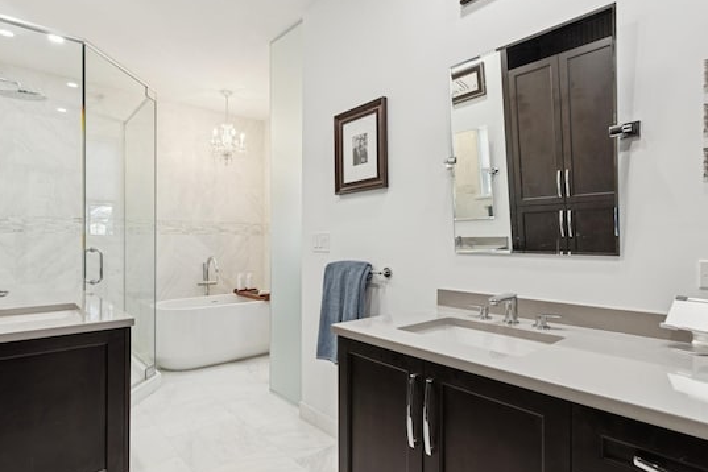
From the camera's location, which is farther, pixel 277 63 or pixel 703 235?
pixel 277 63

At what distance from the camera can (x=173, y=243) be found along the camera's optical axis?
4.49 meters

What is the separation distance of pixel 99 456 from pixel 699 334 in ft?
6.81

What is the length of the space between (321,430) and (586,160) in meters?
2.12

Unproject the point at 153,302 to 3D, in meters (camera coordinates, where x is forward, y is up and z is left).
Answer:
(3.61, -0.61, 1.84)

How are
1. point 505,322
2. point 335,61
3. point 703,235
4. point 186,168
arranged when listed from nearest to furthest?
point 703,235 → point 505,322 → point 335,61 → point 186,168

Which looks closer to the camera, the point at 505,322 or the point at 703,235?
the point at 703,235

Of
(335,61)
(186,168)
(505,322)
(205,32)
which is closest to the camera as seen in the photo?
(505,322)

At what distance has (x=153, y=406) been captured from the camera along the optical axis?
285cm

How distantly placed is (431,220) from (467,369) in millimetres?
942

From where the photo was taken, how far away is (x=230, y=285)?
16.0 feet

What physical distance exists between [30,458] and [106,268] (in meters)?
2.05

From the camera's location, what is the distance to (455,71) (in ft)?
6.09

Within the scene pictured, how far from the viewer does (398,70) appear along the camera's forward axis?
2.14 m

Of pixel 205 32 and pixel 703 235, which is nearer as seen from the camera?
pixel 703 235

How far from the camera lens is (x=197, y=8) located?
106 inches

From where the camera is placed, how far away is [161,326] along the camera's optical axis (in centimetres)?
361

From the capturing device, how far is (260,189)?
17.1 ft

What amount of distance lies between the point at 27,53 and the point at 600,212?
12.3 ft

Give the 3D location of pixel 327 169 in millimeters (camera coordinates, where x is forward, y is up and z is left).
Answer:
(2618, 426, 173)

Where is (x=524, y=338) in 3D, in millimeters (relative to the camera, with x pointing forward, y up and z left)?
(1485, -365, -603)

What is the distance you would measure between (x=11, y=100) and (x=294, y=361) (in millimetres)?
3022

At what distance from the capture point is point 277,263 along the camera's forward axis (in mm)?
3190
